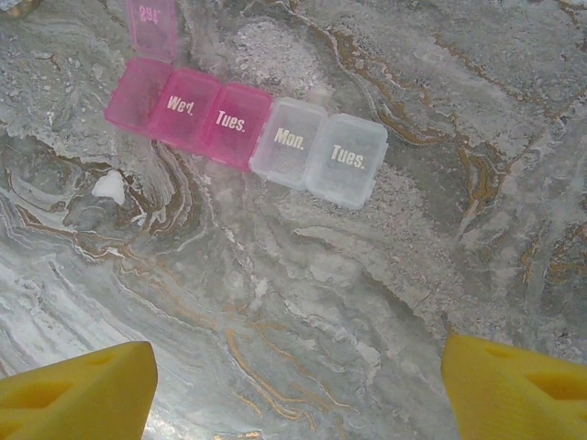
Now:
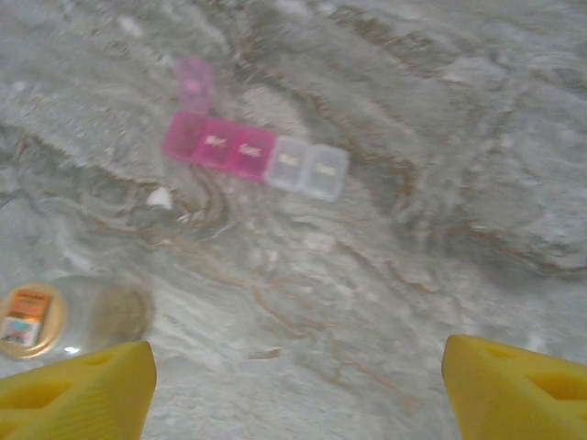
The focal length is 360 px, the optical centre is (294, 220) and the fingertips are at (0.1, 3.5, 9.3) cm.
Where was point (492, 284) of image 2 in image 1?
out of view
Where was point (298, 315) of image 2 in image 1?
[291, 383]
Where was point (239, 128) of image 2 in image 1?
[219, 86]
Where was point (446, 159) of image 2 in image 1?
[558, 143]
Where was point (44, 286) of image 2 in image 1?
out of view
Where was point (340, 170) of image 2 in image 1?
[373, 158]
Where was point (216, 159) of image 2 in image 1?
[182, 133]
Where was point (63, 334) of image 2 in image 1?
out of view
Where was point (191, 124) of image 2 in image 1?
[148, 78]
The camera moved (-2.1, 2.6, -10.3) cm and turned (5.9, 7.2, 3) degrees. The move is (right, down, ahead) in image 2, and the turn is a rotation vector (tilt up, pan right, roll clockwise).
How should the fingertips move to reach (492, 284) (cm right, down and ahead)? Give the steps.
Same point in image 1: out of view, so can't triangulate
Depth ≈ 26.5 cm
Right of the camera ≈ 14.7 cm
Down from the camera ≈ 4.8 cm
From the fingertips = (right, down, depth) − fingertips = (14.7, 4.8, 26.5) − (0.1, 3.5, 9.3) = (14.6, 1.3, 17.2) cm
Between the fingers? no
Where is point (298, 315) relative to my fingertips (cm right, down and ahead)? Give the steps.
Same point in image 1: (291, 383)
Lens distortion: small
With the camera's turn undone = (291, 383) rotated by (-5.9, -7.2, -3) degrees = (254, 433)
Parallax in y = 433 − 315 = 118 px
Pixels from centre = 433 − 220 = 213 px
Depth = (focal length × move down − pixels from centre × move ahead) / parallax = (360 × 2.6 − 213 × (-10.3)) / 118 = (936 − (-2193.9)) / 118 = 3129.9 / 118 = 26.5 cm
Right of the camera = (x − centre x) × depth / focal length = (298 − 294) × 26.5 / 360 = 0.3 cm
Down from the camera = (y − centre y) × depth / focal length = (315 − 220) × 26.5 / 360 = 7.0 cm
From the fingertips = (right, down, depth) − fingertips = (0.3, 7.0, 26.5) − (0.1, 3.5, 9.3) = (0.2, 3.5, 17.2) cm
Between the fingers? no
